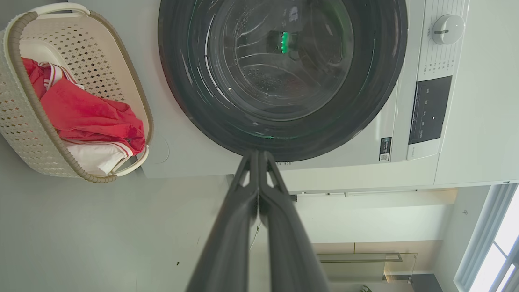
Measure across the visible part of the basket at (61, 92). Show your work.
Real span ≈ 25.8 cm
Opposite edges: (22, 14), (106, 182)
Span in pixels = √((106 - 22)² + (182 - 14)²) = 188 px
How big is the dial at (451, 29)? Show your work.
Real span ≈ 5.1 cm
Opposite edges: (432, 29), (464, 29)
Span in pixels = 464 - 432 = 32 px
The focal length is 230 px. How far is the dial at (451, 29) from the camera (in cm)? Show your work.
Depth = focal length · real span / span in pixels = 230 · 5.1 / 32 = 36.7 cm
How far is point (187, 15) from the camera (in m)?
0.41
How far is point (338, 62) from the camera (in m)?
0.46
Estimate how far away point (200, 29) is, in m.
0.43
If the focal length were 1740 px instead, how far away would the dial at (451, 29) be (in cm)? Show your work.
Depth = focal length · real span / span in pixels = 1740 · 5.1 / 32 = 277.3 cm
